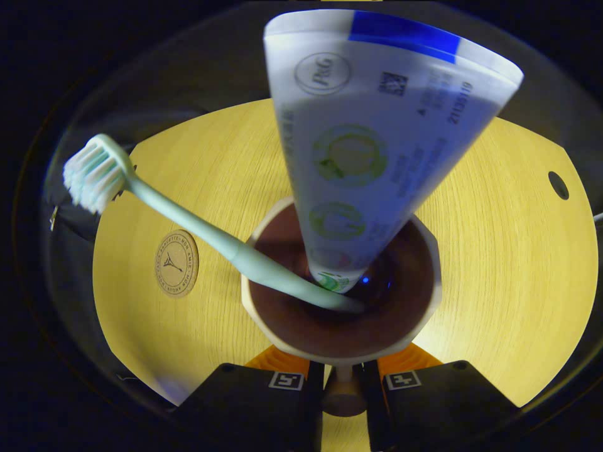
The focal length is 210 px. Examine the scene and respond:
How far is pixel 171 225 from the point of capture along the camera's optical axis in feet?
0.797

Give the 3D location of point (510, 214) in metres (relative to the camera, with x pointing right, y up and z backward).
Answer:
(0.224, 0.018, -0.130)

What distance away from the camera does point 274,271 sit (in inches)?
3.34

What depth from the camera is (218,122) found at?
0.999 ft

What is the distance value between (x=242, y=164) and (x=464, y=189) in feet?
0.869

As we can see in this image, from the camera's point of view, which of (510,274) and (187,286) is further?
(187,286)

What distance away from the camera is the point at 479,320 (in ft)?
0.362

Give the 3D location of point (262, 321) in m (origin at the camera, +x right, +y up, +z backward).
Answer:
(-0.019, -0.047, -0.080)

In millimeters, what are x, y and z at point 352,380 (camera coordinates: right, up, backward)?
(19, -84, -67)

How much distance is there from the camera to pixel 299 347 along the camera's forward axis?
78 millimetres

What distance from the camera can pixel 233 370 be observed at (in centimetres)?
6.9

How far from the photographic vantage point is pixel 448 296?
0.428 feet

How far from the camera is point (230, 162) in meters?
0.251

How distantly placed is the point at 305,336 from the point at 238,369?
0.042 meters

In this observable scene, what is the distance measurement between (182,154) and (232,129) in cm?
11.0

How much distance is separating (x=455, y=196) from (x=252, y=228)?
0.700 ft

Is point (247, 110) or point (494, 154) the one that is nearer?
point (494, 154)

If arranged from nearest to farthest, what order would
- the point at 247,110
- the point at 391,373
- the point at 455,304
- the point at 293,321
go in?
the point at 391,373 < the point at 293,321 < the point at 455,304 < the point at 247,110

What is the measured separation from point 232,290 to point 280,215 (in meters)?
0.139

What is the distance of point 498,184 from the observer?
144 millimetres

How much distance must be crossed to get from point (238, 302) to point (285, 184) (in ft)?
0.478

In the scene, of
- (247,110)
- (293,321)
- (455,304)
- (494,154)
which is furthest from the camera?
(247,110)

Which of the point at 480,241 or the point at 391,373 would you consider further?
the point at 480,241
